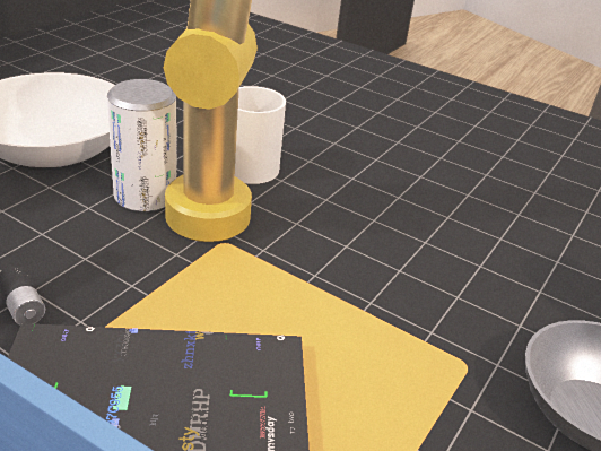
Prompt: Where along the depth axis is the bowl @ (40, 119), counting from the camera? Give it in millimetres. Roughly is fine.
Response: About 816 millimeters.

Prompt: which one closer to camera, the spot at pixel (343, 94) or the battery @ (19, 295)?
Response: The battery @ (19, 295).

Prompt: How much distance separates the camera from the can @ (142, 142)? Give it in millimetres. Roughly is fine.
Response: About 645 millimeters.

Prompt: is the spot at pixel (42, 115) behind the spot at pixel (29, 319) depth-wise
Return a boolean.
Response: True

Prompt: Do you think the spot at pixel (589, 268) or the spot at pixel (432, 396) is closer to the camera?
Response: The spot at pixel (432, 396).

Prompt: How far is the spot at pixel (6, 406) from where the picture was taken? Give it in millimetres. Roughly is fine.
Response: About 234 millimeters.

